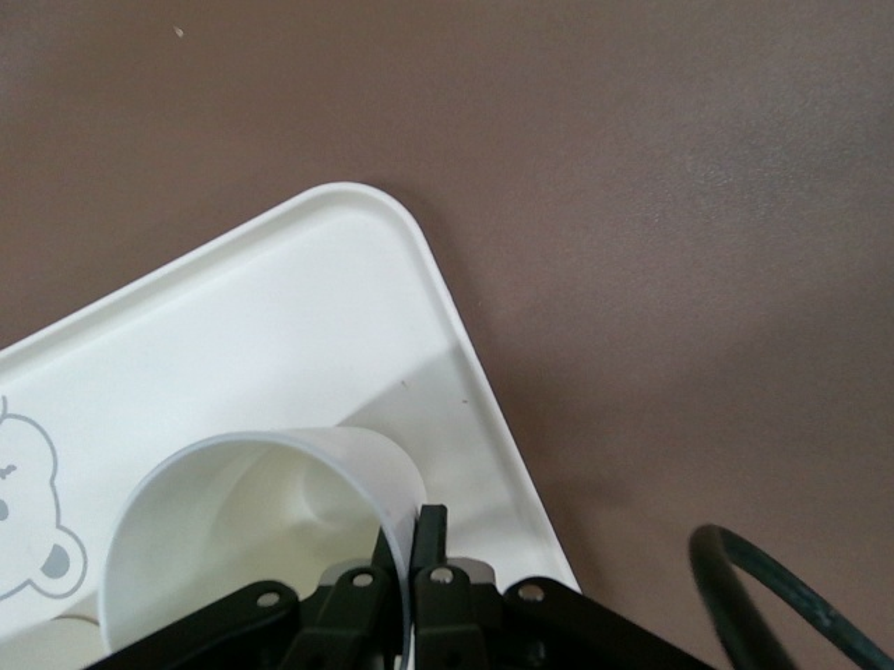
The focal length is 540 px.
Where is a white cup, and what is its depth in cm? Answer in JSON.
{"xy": [243, 508], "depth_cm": 18.7}
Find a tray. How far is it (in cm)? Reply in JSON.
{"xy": [312, 317], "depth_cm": 20.9}
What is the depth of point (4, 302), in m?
0.23
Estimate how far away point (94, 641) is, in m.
0.23
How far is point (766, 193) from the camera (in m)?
0.19
